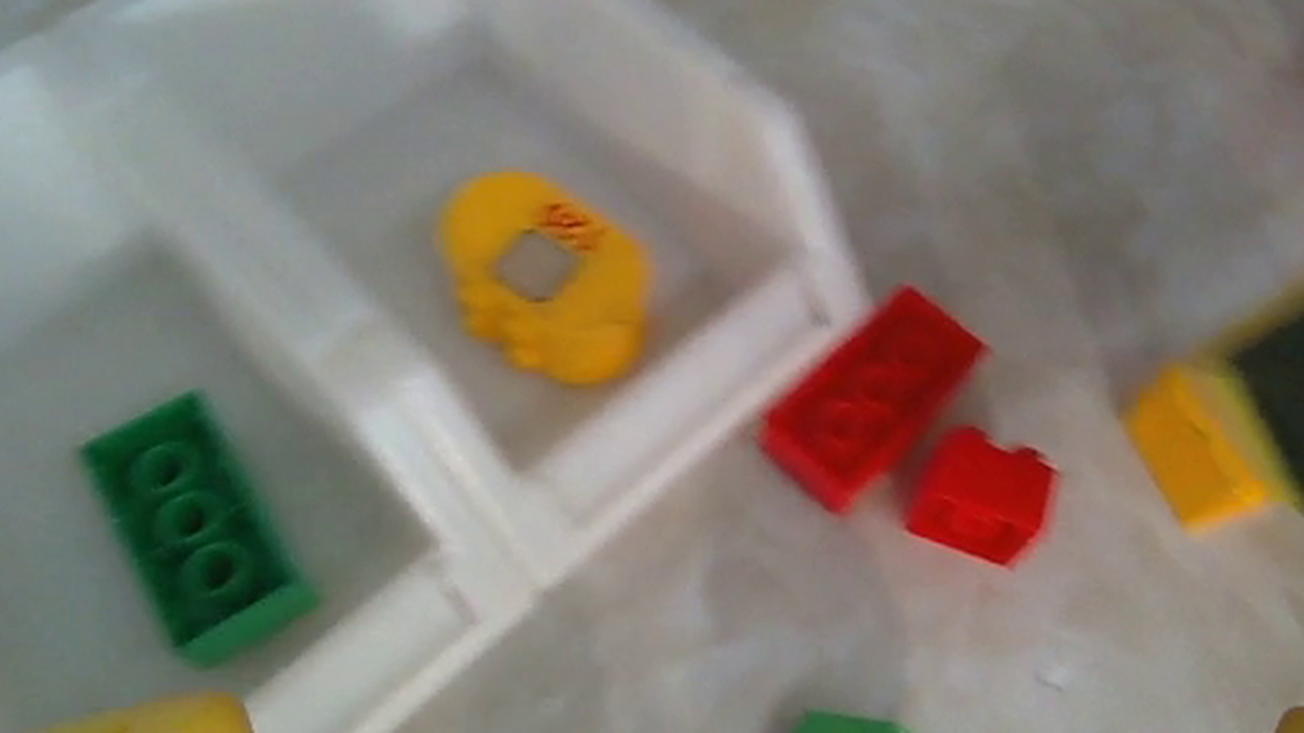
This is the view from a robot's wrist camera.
Please report the distance between the lens and the green lego at (222, 582). (Unit: cm) Digits only.

25.1

Longest side of the green lego at (222, 582) — how long? (Unit: cm) Digits only.

6.6

